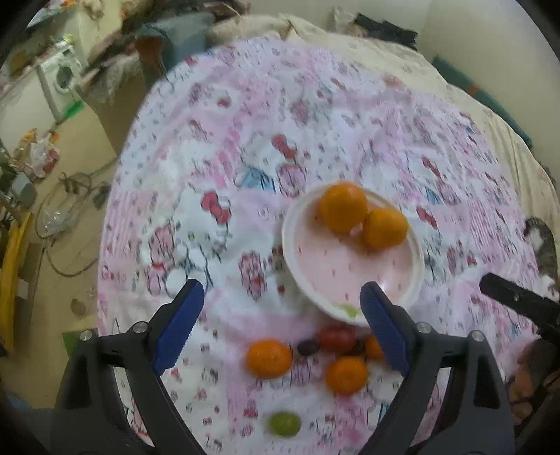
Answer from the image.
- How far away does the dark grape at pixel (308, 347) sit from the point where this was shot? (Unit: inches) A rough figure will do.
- 8 in
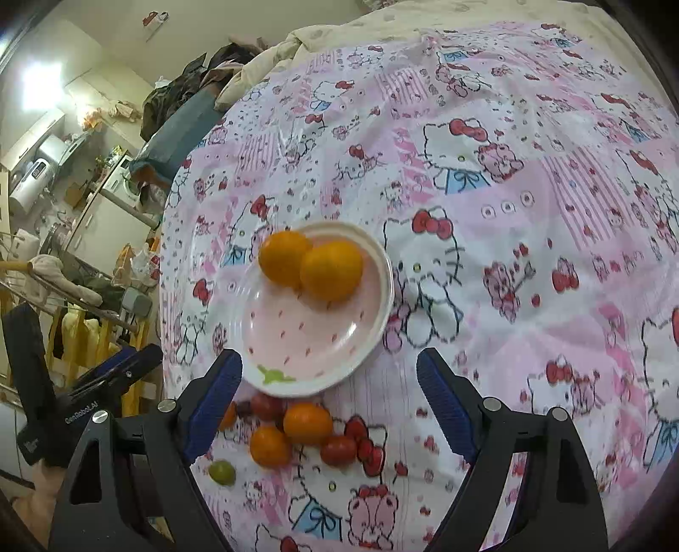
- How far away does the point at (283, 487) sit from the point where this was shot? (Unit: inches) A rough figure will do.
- 8 in
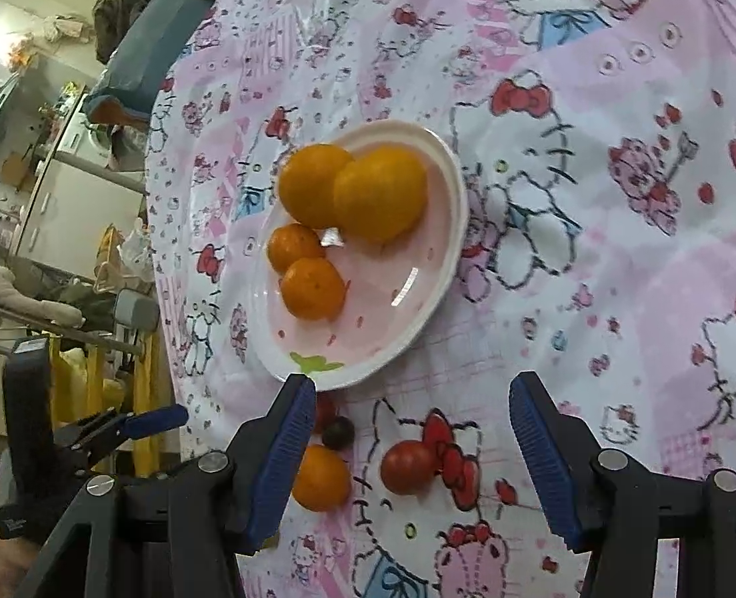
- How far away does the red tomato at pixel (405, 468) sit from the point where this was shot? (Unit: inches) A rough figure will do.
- 8 in
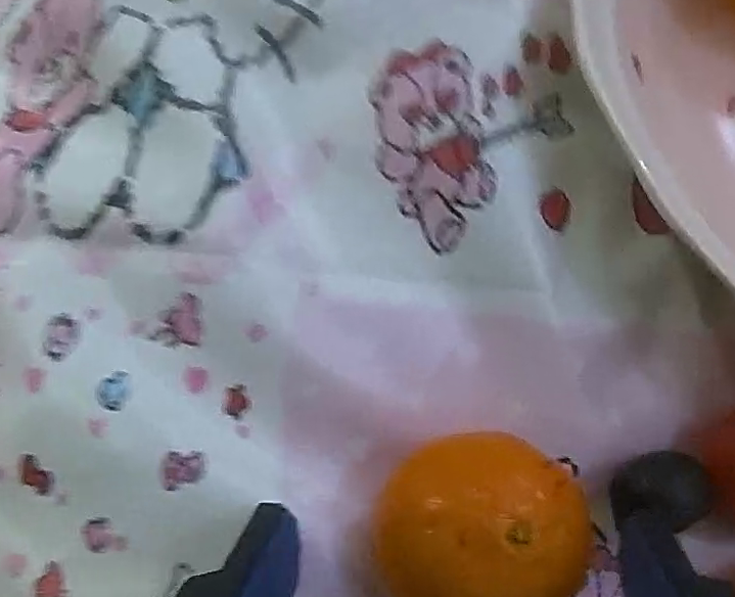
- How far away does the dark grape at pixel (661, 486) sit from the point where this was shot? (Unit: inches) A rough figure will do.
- 5 in
